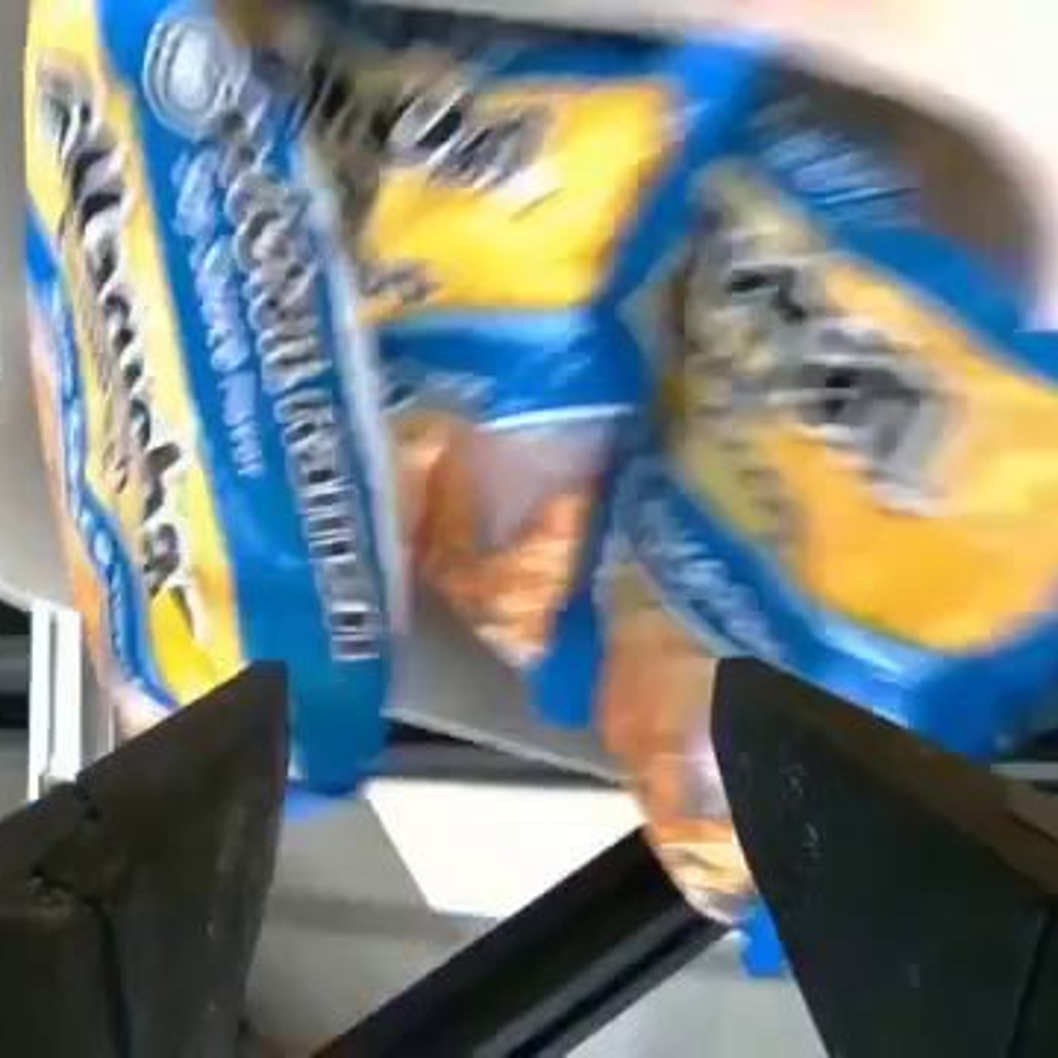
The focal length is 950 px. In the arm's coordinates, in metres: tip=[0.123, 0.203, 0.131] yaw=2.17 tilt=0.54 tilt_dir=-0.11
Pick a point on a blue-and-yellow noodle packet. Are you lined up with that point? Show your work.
Blue-and-yellow noodle packet: at (921, 468)
Going straight down, the gripper lands at: (602, 434)
Gap right in the image: about 0.038 m
Gap up in the image: about 0.024 m (as if seen from straight overhead; perspective puts the point's pixel below the landing spot)
Image right, in the arm's axes = (cos(yaw), sin(yaw)) = (cos(2.17), sin(2.17)) = (-0.564, 0.826)
Image up, in the arm's axes = (-sin(yaw), cos(yaw)) = (-0.826, -0.564)
Move = gap right * image right + gap up * image up = 0.038 * (-0.564, 0.826) + 0.024 * (-0.826, -0.564) = (-0.041, 0.018) m
New position = tip + move = (0.123, 0.203) + (-0.041, 0.018) = (0.082, 0.221) m
Length of the move = sqrt((-0.041)^2 + 0.018^2) = 0.045 m
Lined up (within 0.02 m)? 0.045 >= 0.02, so no
